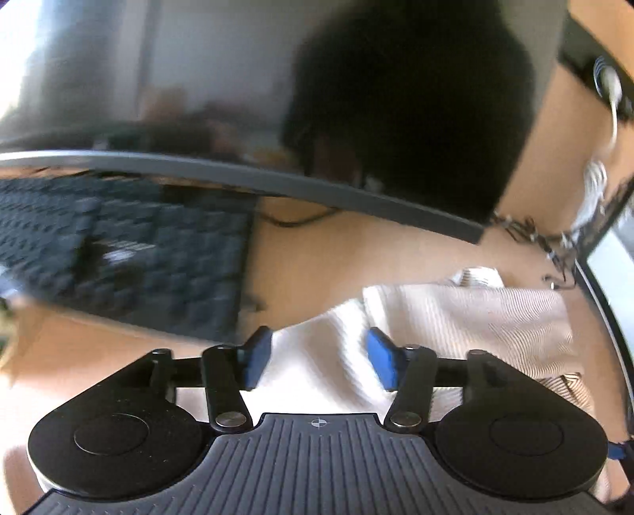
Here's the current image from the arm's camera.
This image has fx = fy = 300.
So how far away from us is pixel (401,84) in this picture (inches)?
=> 6.7 inches.
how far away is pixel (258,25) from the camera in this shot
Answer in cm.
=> 15.1 centimetres.
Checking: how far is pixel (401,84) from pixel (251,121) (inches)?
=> 4.3 inches.
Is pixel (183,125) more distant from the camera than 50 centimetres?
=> No.
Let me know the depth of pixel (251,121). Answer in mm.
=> 197 millimetres.
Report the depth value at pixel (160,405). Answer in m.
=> 0.061 metres.
